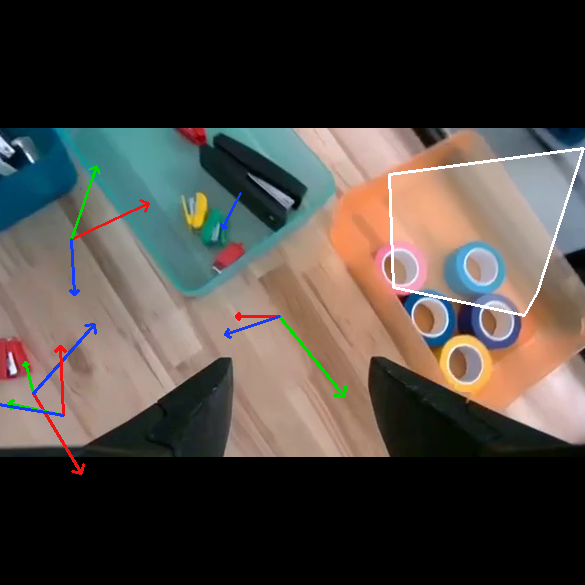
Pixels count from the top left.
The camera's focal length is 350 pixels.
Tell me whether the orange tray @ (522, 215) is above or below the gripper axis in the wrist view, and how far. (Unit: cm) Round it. 2 centimeters up in the wrist view.
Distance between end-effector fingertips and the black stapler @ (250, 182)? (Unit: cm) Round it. Close to 31 centimeters.
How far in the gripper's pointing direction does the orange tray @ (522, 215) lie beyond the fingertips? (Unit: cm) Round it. 30 centimeters ahead.
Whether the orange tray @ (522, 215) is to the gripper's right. Yes.
